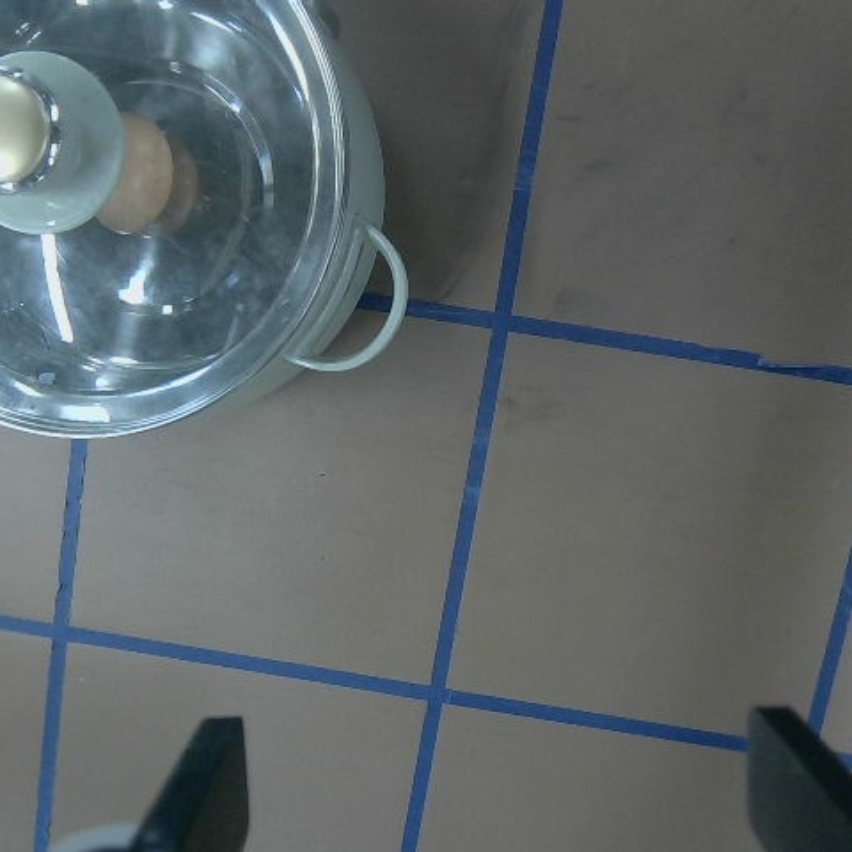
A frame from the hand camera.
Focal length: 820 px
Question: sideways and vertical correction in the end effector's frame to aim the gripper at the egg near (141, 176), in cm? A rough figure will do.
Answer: 15 left and 16 up

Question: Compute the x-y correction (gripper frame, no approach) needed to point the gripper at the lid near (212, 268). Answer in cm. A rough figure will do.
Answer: 12 left and 11 up

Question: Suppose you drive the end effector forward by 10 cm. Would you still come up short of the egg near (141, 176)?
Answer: yes

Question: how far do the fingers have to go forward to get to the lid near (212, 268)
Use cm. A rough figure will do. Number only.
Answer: 27

